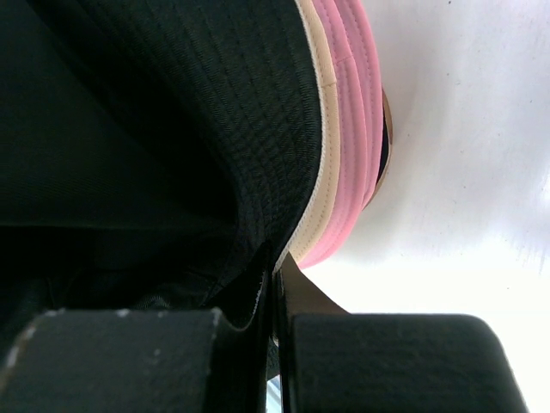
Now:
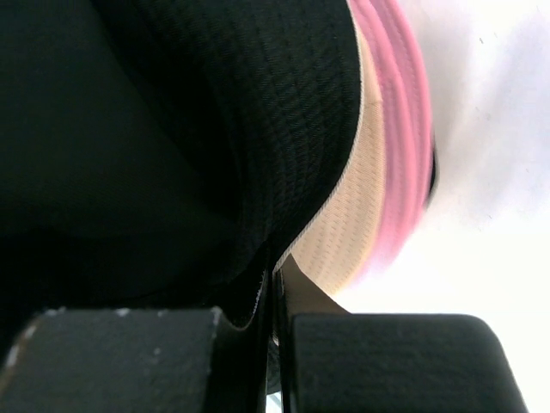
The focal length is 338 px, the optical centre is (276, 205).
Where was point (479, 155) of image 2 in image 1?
[449, 121]
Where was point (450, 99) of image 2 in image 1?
[418, 65]
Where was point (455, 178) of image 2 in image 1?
[426, 148]
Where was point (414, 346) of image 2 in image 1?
on the gripper
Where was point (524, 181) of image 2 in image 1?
[495, 145]
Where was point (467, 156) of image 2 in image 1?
[437, 123]
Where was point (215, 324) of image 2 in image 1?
on the gripper
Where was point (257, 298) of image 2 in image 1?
on the gripper
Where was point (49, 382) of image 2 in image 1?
on the gripper
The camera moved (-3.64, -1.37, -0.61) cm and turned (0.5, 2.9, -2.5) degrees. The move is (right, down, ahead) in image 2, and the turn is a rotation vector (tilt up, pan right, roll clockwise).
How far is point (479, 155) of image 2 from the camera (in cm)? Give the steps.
Same point in image 1: (449, 121)
Lens distortion: small
Corrected for the turn = (449, 121) rotated by (-0.5, -2.9, 2.5) degrees = (431, 133)
Parallax in x = 431 − 479 = -48 px
Pixels from centre = 431 − 276 = 155 px
Depth = (focal length × move right − pixels from centre × move ahead) / parallax = (338 × (-3.64) − 155 × (-0.61)) / (-48) = (-1230.32 − (-94.55)) / (-48) = -1135.77 / (-48) = 23.7 cm
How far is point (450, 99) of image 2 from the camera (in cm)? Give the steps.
Same point in image 1: (418, 65)
Lens distortion: small
Corrected for the turn = (418, 65) rotated by (-0.5, -2.9, 2.5) degrees = (404, 77)
Parallax in x = 404 − 450 = -46 px
Pixels from centre = 404 − 276 = 128 px
Depth = (focal length × move right − pixels from centre × move ahead) / parallax = (338 × (-3.64) − 128 × (-0.61)) / (-46) = (-1230.32 − (-78.08)) / (-46) = -1152.24 / (-46) = 25.0 cm
